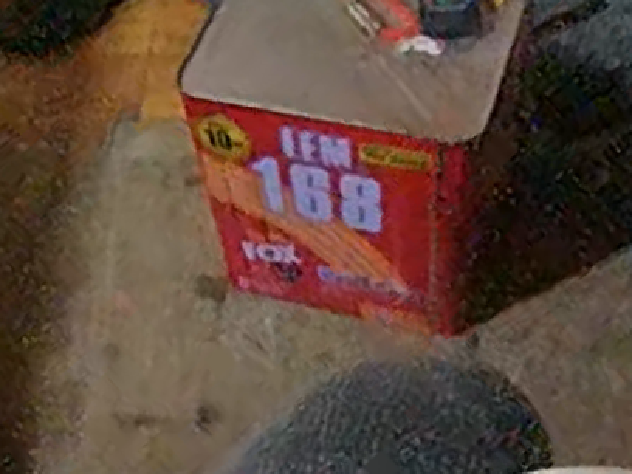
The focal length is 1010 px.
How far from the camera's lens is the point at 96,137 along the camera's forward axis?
42.97 inches

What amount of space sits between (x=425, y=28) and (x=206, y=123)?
176 mm

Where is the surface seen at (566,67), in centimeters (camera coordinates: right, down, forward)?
(23.0, -15.4, 96.4)

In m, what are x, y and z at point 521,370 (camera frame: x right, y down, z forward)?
(0.178, 0.118, 0.880)

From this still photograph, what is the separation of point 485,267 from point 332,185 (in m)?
0.22

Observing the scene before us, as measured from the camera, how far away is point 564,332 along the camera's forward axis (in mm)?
896

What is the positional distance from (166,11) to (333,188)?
490 millimetres

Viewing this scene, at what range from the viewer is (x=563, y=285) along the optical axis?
919 millimetres

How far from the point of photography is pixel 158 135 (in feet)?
3.57

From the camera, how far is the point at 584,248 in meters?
0.93

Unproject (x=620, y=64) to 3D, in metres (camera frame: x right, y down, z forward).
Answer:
(0.283, -0.158, 0.974)

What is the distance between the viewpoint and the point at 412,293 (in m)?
0.90

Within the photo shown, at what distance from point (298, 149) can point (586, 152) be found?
0.34m

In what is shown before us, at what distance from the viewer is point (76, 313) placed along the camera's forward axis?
0.99 m

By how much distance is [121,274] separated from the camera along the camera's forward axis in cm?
100.0

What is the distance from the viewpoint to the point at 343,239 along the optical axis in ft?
2.87

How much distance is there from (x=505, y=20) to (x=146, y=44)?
509 mm

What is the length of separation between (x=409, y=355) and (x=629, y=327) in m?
0.19
